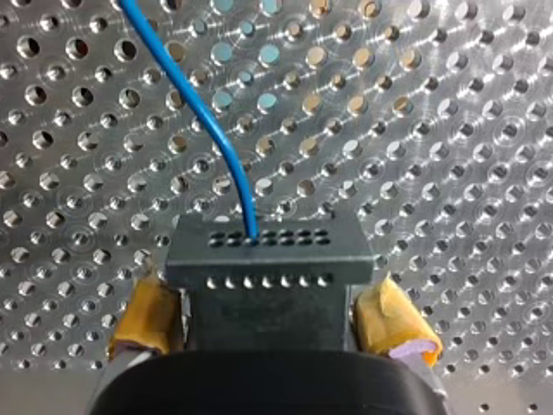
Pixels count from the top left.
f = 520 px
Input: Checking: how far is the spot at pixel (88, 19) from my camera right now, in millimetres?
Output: Looks like 213mm.
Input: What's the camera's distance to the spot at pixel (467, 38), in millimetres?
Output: Estimated at 225mm.
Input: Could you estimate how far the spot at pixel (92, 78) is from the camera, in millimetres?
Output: It's about 223mm away.
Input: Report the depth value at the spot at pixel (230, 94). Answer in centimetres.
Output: About 22.9cm.
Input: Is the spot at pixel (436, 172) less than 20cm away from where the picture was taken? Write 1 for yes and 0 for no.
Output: 0
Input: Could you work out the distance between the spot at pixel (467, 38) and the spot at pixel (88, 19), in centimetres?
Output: 15.7cm or so.
